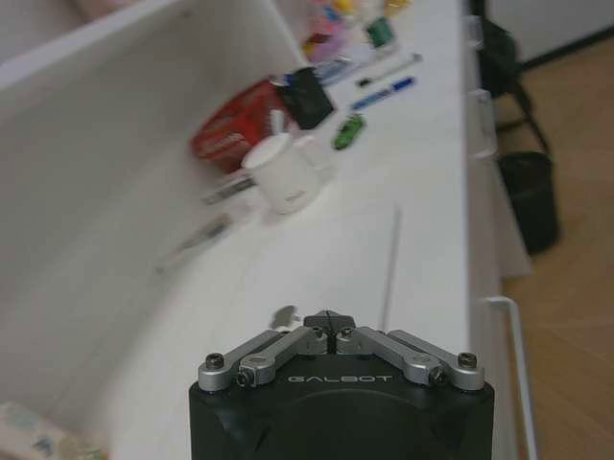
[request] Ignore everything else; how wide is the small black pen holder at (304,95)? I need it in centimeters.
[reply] 9 centimeters
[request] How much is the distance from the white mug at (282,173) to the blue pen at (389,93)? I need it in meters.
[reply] 0.32 meters
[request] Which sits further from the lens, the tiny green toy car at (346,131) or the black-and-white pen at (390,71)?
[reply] The black-and-white pen
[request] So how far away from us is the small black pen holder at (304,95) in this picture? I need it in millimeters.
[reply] 779 millimeters
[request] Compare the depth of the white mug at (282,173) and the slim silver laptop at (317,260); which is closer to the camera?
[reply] The slim silver laptop
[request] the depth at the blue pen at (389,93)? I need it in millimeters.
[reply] 725 millimeters
